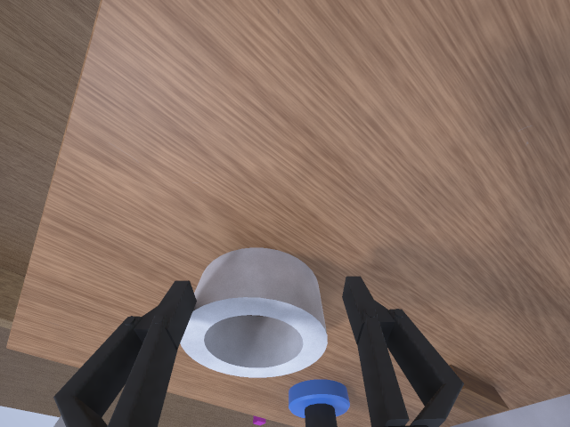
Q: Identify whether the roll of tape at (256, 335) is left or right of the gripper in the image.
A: Left.
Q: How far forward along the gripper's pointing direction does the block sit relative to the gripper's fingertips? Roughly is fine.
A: Roughly 0.01 metres.
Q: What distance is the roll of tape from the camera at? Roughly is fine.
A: Roughly 0.21 metres.
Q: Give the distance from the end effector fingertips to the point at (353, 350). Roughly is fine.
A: Roughly 0.19 metres.
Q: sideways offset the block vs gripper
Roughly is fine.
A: 0.26 metres right.
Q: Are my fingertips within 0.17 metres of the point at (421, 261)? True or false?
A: True.
